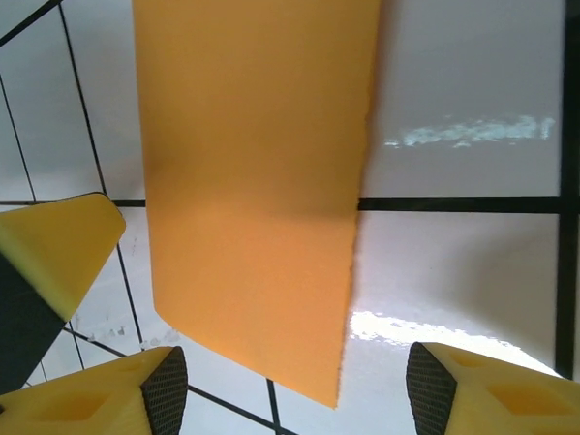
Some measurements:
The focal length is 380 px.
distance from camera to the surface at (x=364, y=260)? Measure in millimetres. Around 117 millimetres.
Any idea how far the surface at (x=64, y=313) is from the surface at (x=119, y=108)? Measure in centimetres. Around 10.3 centimetres.
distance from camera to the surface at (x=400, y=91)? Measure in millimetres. Around 98 millimetres.
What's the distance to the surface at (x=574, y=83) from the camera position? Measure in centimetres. Around 7.7 centimetres.
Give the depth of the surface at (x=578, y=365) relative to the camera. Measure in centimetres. Around 8.9 centimetres.
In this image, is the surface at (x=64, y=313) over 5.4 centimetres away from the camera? Yes.
